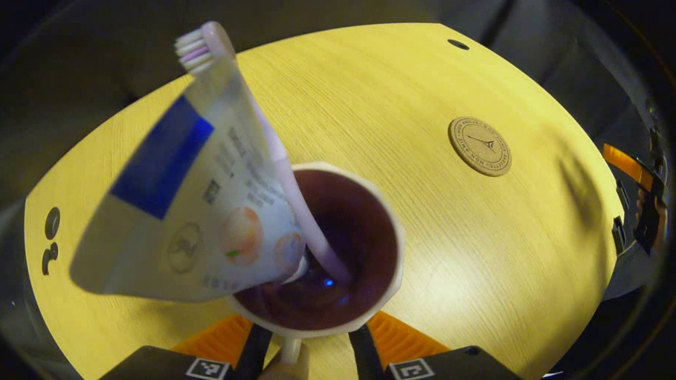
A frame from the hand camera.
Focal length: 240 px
<question>nearer the camera? pixel column 247, row 349 or the coaster at column 480, row 146
Use a full sentence.</question>
<answer>Of pixel column 247, row 349 and the coaster at column 480, row 146, the lower depth value goes to pixel column 247, row 349.</answer>
<question>Give the depth of pixel column 464, row 329 relative to the camera. Measure in cm. Use a full sentence.</question>
<answer>By my estimate, pixel column 464, row 329 is 16.3 centimeters from the camera.</answer>
<question>What is the distance between the camera and pixel column 342, row 47? Measure in cm. Use a full sentence.</question>
<answer>The distance between the lens and pixel column 342, row 47 is 31.4 centimeters.</answer>
<question>So which is further, pixel column 421, row 129 or pixel column 145, row 315? Use a full sentence.</question>
<answer>Of pixel column 421, row 129 and pixel column 145, row 315, the camera is farther from pixel column 421, row 129.</answer>
<question>how far away is pixel column 446, row 195 from the camera in this shot
Measure in cm. Use a full sentence.</question>
<answer>The camera is separated from pixel column 446, row 195 by 22.0 centimeters.</answer>
<question>How far away does pixel column 390, row 47 sit from the point where this was shot? Measure in cm. Tell me briefly.</question>
<answer>Pixel column 390, row 47 is at a depth of 33.0 centimeters.</answer>
<question>In the actual world, pixel column 390, row 47 is how far from the coaster at column 480, row 146? Measure in cm. Use a full sentence.</question>
<answer>Pixel column 390, row 47 and the coaster at column 480, row 146 sit about 23.9 centimeters from each other.</answer>
